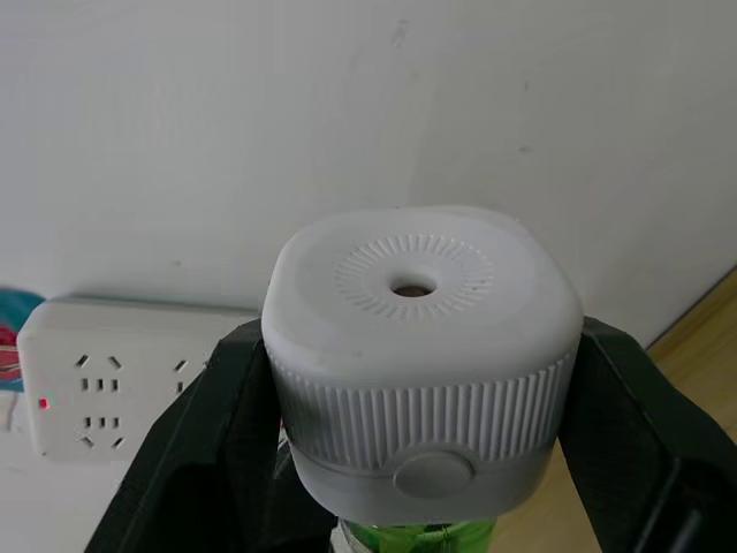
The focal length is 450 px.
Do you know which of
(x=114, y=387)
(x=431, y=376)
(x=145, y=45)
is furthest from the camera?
(x=114, y=387)

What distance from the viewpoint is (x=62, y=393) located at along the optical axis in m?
0.208

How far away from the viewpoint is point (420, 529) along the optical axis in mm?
92

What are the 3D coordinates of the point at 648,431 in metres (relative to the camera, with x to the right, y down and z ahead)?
(0.038, 0.021, 0.061)

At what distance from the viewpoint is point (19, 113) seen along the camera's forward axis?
16.2cm

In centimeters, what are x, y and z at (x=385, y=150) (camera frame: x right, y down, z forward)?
(0.6, -5.5, 19.8)

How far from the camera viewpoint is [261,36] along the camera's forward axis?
0.167 metres

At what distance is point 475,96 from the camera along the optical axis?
19.1 cm

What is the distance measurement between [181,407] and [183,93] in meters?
0.145

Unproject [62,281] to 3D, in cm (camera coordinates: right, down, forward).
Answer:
(-14.2, 0.3, 20.5)

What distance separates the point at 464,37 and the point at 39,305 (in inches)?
8.59

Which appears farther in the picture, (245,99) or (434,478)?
(245,99)

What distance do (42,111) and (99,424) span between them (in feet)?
0.481

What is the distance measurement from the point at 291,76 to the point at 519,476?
160mm

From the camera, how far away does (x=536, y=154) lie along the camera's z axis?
0.210 m

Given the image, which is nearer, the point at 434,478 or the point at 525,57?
the point at 434,478

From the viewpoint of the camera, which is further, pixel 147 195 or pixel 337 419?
pixel 147 195

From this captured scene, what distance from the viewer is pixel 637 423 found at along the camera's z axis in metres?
0.064

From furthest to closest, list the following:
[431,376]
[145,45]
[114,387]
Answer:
1. [114,387]
2. [145,45]
3. [431,376]

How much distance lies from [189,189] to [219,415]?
15.0 cm

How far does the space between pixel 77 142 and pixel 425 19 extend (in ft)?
0.467

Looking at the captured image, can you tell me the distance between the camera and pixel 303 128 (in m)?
0.187

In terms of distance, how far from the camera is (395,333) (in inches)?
2.79
